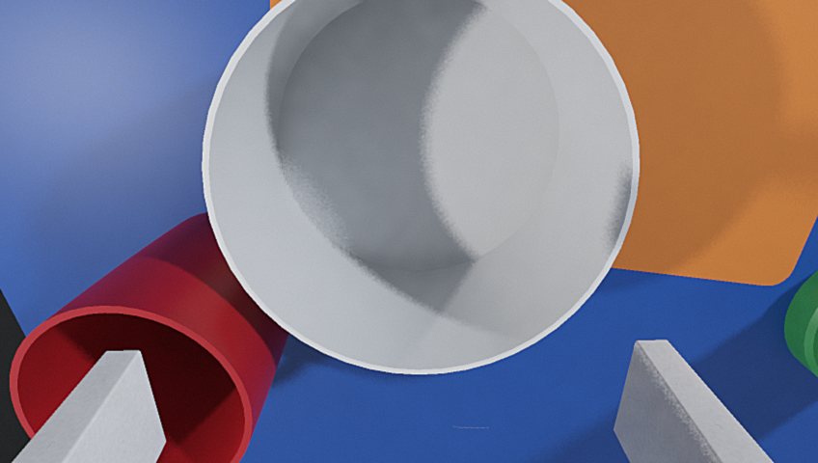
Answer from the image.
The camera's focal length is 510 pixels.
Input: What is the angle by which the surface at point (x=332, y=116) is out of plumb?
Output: about 90 degrees
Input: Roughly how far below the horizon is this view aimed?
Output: about 68 degrees
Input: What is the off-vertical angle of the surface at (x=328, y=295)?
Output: about 1 degree
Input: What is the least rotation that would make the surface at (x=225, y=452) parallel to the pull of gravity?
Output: about 0 degrees
